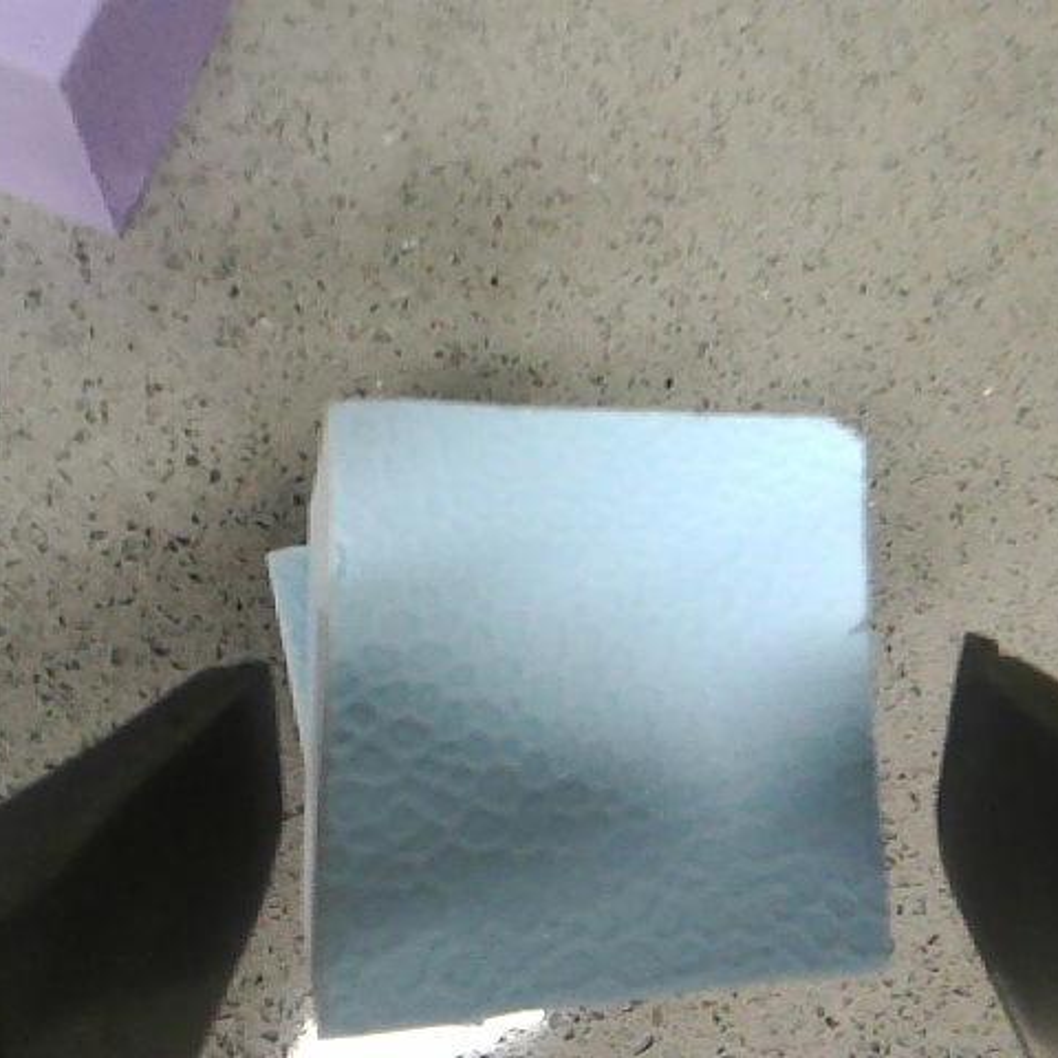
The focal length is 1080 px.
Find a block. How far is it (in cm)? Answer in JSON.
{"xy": [578, 638], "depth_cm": 10.3}
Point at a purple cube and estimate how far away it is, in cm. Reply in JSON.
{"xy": [49, 100], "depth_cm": 17.1}
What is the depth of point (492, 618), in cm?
10.2
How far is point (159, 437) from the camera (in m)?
0.217
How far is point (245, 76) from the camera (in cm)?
23.5
